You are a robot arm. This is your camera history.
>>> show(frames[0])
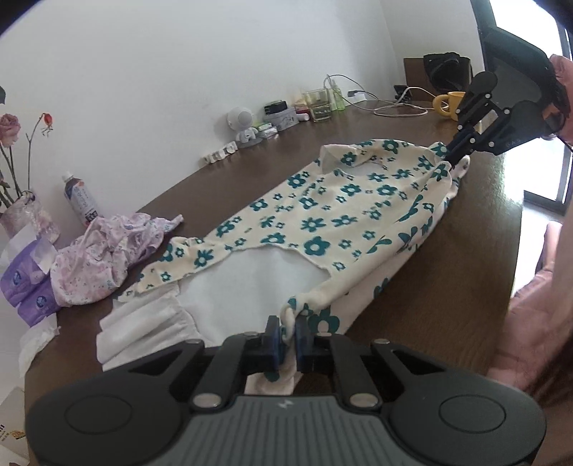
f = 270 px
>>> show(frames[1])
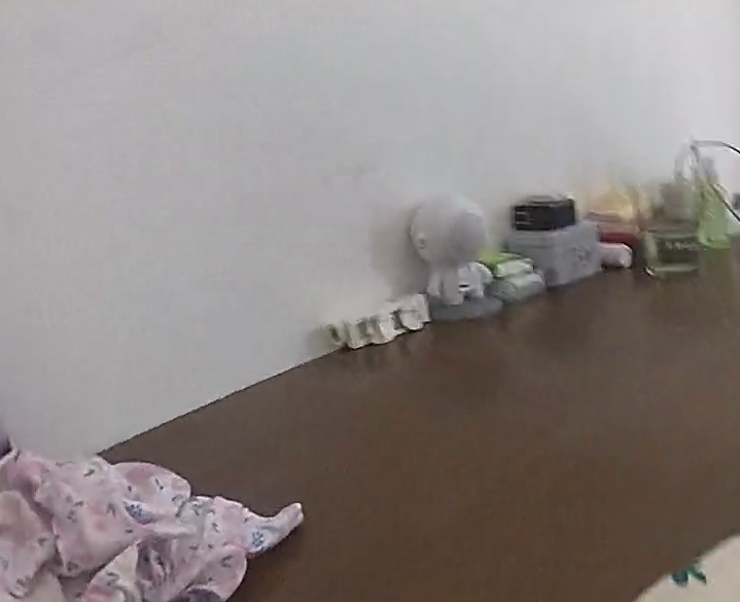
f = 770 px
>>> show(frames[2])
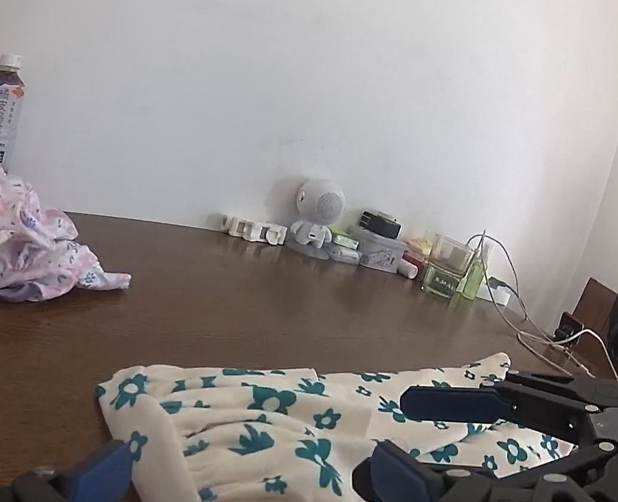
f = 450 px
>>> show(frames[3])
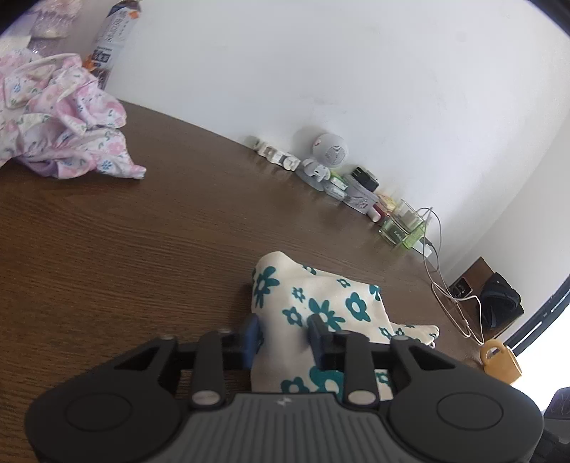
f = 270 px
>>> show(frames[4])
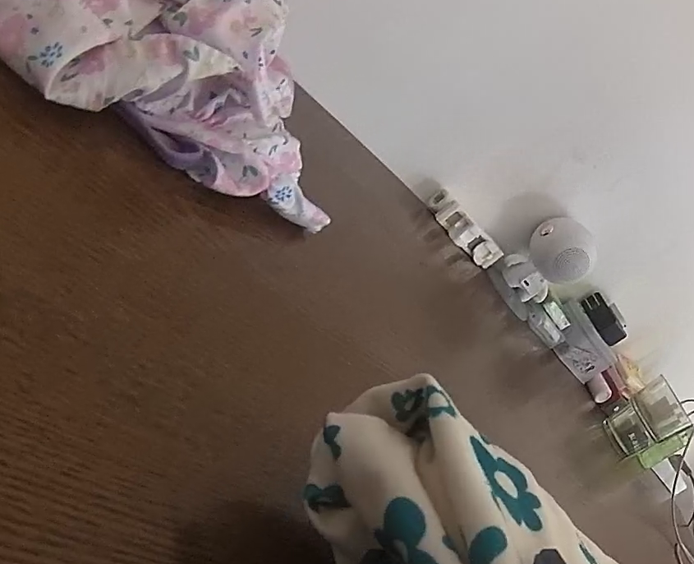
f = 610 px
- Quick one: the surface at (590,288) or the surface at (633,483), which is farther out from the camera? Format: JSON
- {"answer": "surface at (590,288)"}
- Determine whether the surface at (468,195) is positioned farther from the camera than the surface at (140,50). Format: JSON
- {"answer": true}
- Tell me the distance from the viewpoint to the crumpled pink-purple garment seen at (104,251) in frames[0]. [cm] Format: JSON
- {"answer_cm": 39.2}
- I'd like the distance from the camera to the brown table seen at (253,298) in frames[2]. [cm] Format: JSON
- {"answer_cm": 46.7}
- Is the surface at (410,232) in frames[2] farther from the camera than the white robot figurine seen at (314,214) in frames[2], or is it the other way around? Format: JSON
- {"answer": "surface at (410,232) in frames[2]"}
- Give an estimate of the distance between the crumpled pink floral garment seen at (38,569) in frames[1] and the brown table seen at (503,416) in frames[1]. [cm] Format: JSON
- {"answer_cm": 34.3}
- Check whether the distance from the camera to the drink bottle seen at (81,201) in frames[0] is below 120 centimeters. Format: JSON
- {"answer": true}
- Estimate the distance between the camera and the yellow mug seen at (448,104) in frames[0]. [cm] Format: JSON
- {"answer_cm": 56.6}
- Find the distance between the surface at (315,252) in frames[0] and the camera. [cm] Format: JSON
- {"answer_cm": 29.7}
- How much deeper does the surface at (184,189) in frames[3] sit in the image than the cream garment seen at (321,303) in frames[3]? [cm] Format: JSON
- {"answer_cm": 9.2}
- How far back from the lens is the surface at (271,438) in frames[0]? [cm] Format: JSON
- {"answer_cm": 4.7}
